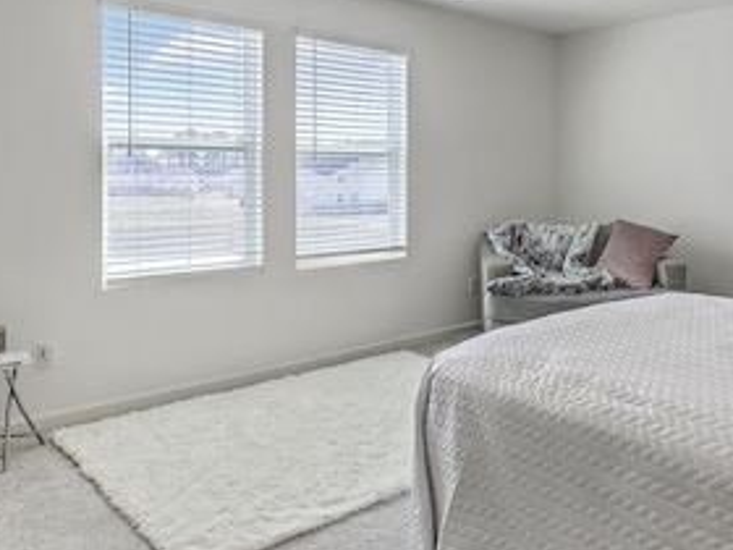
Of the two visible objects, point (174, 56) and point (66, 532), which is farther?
point (174, 56)

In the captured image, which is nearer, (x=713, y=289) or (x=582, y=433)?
(x=582, y=433)

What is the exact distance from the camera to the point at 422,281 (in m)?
5.08

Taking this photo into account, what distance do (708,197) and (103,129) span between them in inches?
159

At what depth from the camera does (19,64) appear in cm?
336

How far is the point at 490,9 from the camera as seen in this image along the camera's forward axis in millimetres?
4834

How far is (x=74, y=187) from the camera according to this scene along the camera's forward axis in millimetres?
3597

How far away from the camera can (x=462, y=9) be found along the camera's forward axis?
4884mm

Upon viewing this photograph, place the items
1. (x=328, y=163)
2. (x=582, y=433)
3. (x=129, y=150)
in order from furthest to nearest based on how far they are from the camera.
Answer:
(x=328, y=163)
(x=129, y=150)
(x=582, y=433)

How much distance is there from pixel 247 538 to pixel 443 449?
86 centimetres

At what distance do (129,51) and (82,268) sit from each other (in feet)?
3.75

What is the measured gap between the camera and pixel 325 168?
4.49 meters

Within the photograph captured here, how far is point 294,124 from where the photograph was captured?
14.0ft

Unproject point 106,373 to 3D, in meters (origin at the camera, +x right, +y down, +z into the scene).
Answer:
(-1.29, 0.46, 3.80)

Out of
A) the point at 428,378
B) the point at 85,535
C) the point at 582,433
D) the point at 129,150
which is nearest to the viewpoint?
the point at 582,433

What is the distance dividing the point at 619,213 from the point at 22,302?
4153mm

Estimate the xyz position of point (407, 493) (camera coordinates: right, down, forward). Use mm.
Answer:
(179, 811, 2814)

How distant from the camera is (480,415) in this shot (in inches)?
76.2

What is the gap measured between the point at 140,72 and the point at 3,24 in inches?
25.5

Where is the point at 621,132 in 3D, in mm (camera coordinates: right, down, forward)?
(2081, -1162, 5281)

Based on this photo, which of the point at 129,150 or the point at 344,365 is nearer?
the point at 129,150

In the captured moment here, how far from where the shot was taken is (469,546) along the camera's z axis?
6.43 feet

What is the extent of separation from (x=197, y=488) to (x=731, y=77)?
4.25 m
